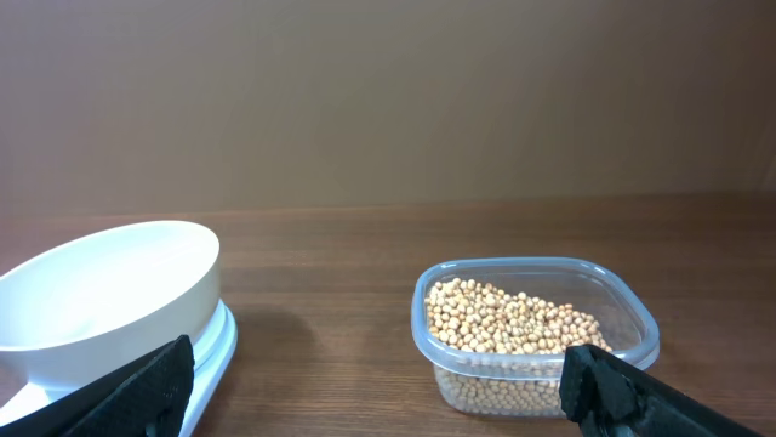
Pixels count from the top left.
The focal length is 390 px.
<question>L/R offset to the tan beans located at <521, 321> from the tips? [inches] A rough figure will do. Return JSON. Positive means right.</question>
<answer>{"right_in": 4}</answer>
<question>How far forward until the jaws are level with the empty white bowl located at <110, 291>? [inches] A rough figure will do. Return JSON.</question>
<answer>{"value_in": 9}</answer>
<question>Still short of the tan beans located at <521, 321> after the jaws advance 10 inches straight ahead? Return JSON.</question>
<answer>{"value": false}</answer>
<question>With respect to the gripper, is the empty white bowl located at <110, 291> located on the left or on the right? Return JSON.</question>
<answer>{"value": "left"}</answer>
